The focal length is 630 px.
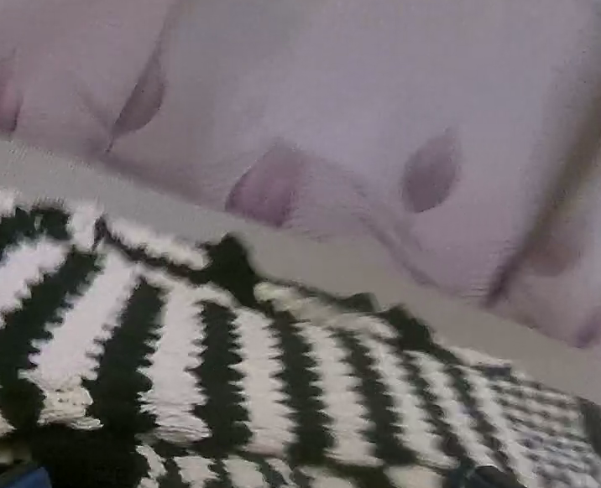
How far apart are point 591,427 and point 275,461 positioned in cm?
28.7

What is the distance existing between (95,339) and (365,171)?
36.4 centimetres

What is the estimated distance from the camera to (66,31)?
0.472 meters

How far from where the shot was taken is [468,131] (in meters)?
0.577

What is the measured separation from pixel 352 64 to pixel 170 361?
1.128 ft

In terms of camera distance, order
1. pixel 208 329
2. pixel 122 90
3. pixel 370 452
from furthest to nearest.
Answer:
pixel 122 90 > pixel 208 329 > pixel 370 452

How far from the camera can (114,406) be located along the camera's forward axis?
0.222 meters

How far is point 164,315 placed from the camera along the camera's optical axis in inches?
12.09

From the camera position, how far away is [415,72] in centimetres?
54.3

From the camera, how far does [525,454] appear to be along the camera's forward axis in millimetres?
332

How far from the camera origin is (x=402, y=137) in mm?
568

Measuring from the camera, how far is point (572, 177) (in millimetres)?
609

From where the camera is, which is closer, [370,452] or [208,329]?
[370,452]

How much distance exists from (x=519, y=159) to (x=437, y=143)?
0.092 metres

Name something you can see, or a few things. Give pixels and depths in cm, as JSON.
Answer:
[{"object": "small black-and-white striped knit garment", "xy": [234, 399], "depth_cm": 26.5}]

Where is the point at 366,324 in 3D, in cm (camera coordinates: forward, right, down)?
(40.8, 4.2, 5.2)

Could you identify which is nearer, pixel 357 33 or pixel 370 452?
pixel 370 452

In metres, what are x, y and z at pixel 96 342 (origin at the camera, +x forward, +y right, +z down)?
(0.256, -0.085, 0.040)
